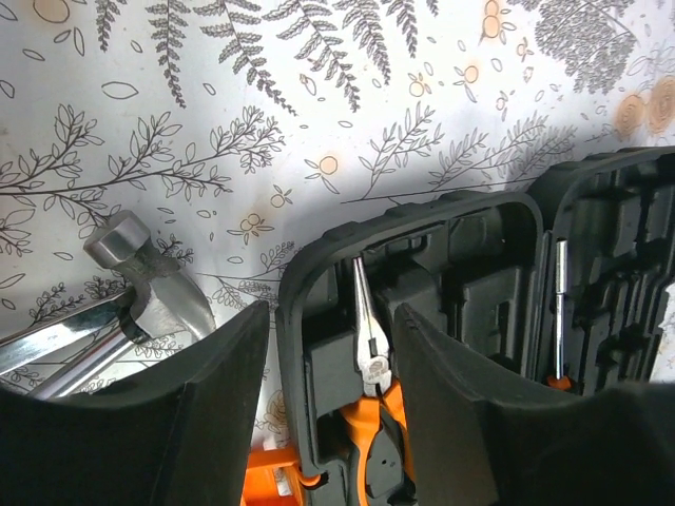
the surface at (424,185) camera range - 0.21 m
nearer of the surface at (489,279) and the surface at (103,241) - the surface at (103,241)
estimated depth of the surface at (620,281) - 0.28 m
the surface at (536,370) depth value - 0.26 m
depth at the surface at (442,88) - 0.19 m
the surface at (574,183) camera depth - 0.21 m
